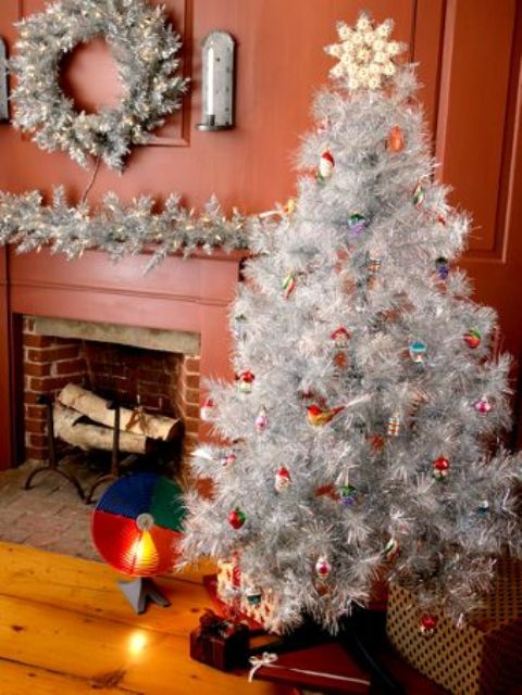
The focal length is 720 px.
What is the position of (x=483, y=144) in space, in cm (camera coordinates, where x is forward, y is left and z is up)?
(255, -79, 72)

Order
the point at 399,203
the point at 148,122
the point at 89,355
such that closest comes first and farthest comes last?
the point at 399,203 → the point at 148,122 → the point at 89,355

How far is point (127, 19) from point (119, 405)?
1520mm

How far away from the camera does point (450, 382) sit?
188 centimetres

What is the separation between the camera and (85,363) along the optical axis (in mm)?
3445

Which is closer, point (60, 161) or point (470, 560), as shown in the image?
point (470, 560)

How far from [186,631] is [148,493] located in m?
0.44

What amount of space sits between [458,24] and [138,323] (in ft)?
5.29

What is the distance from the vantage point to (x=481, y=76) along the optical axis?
250 cm

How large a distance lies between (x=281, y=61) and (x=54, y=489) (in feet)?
6.50

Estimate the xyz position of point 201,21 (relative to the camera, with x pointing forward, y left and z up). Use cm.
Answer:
(261, 22, 119)

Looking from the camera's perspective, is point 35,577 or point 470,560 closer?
point 470,560

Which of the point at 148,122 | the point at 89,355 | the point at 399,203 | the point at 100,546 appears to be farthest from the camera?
the point at 89,355

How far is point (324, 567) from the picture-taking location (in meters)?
1.79

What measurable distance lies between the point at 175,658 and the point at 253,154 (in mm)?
1731

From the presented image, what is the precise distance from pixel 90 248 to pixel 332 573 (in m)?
1.61

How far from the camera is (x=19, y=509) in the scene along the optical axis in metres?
2.92

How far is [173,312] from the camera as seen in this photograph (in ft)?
9.38

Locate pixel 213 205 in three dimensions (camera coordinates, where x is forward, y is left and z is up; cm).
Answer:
(265, 17, 52)

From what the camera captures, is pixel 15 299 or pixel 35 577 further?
pixel 15 299

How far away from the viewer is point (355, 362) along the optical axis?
1.85 metres

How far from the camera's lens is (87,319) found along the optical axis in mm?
3000

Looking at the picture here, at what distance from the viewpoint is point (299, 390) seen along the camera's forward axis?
1890mm
